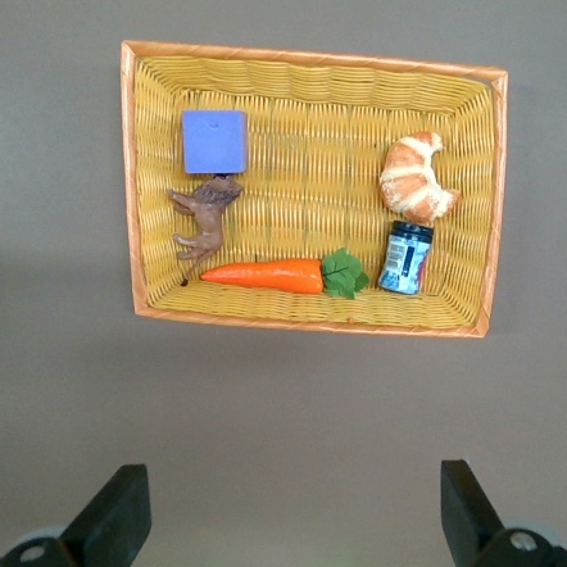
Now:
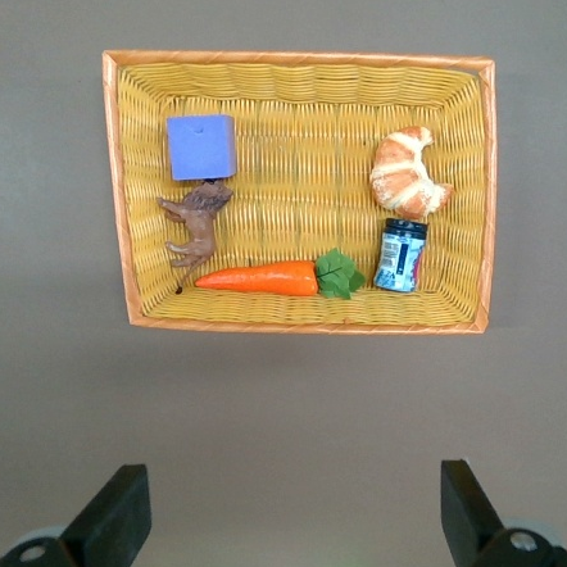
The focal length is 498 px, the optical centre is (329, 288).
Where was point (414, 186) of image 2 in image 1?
[423, 191]
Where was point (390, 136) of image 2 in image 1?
[401, 140]
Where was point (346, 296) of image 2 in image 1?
[350, 296]
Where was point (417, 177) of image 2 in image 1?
[426, 182]
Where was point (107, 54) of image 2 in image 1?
[126, 44]
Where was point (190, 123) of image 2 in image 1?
[205, 118]
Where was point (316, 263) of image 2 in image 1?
[322, 262]
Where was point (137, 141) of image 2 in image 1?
[151, 133]
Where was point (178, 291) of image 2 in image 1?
[184, 284]
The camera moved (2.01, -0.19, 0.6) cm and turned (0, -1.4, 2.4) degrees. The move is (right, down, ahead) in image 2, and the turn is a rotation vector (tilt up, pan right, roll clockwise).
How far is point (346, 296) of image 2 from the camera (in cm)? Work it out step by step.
Match in image 1: (350, 296)
Lens distortion: small
Without the rotation = (350, 296) rotated by (0, 1.4, -2.4) degrees = (363, 295)
Parallax in x = 363 − 346 = 17 px
Pixels from centre = 363 − 329 = 34 px
Depth = (focal length × move right − pixels from centre × move ahead) / parallax = (498 × 2.01 − 34 × 0.6) / 17 = (1000.98 − 20.4) / 17 = 980.58 / 17 = 57.7 cm
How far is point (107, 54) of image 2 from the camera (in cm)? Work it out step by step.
Match in image 1: (126, 44)
Lens distortion: small
Without the rotation = (126, 44) rotated by (0, 1.4, -2.4) degrees = (130, 55)
Parallax in x = 130 − 107 = 23 px
Pixels from centre = 130 − 329 = -199 px
Depth = (focal length × move right − pixels from centre × move ahead) / parallax = (498 × 2.01 − (-199) × 0.6) / 23 = (1000.98 − (-119.4)) / 23 = 1120.38 / 23 = 48.7 cm
